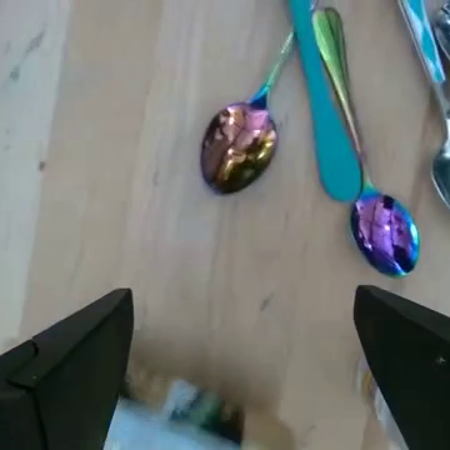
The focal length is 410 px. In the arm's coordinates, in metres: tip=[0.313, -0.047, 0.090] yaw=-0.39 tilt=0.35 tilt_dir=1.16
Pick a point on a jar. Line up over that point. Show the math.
Jar: pixel (181, 413)
Going straight down, the gripper lands at: (222, 265)
Error right in the image ≈ -0.022 m
Error up in the image ≈ -0.078 m
Image right, in the arm's axes = (cos(yaw), sin(yaw)) = (cos(-0.39), sin(-0.39)) = (0.925, -0.380)
Image up, in the arm's axes = (-sin(yaw), cos(yaw)) = (0.380, 0.925)
Move = error right × image right + error up × image up = -0.022 × (0.925, -0.380) + (-0.078) × (0.380, 0.925) = (-0.050, -0.064) m
New position = tip + move = (0.313, -0.047) + (-0.050, -0.064) = (0.263, -0.111) m
Distance to move = √((-0.050)² + (-0.064)²) = 0.081 m
Lined up before the move (within 0.02 m)? 0.081 ≥ 0.02, so no
